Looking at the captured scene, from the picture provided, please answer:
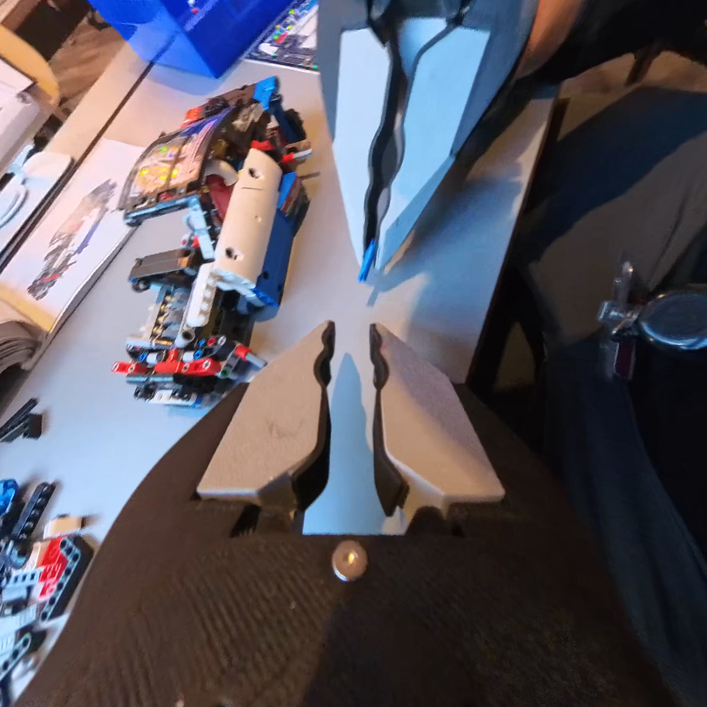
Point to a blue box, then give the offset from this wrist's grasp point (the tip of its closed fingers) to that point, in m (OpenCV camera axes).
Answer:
(199,30), offset (-0.169, -0.338, 0.172)

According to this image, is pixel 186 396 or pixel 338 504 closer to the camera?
pixel 338 504

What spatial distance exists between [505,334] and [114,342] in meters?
0.41

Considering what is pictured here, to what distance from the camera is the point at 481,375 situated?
0.36 m

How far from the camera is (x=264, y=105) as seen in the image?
215 mm

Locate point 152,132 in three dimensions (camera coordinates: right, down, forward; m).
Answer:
(-0.258, -0.284, 0.382)

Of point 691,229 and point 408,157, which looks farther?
point 691,229

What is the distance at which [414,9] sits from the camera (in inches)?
4.93

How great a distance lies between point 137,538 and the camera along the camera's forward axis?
0.06m

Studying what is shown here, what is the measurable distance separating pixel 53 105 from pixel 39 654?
0.58 m

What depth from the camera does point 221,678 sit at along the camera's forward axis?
39mm

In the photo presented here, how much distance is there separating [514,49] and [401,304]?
0.366 feet

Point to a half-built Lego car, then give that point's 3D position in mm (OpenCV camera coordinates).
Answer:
(237,237), at (-70, -70, 178)

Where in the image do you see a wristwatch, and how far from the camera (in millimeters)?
(673, 321), 135 millimeters

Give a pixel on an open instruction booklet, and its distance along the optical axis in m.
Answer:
[76, 229], 0.347 m

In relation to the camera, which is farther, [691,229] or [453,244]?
[691,229]

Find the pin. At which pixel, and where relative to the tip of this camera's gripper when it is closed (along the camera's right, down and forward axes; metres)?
(366, 260), offset (0.008, -0.037, 0.014)

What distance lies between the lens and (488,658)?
4.0 centimetres

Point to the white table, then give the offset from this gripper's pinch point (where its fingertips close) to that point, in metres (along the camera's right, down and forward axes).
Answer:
(95, 440), offset (-0.193, 0.080, 0.070)

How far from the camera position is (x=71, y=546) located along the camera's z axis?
0.18 meters

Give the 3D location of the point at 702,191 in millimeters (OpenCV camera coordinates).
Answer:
(268, -124, 227)

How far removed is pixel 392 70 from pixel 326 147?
139 mm

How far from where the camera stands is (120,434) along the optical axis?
21.6cm
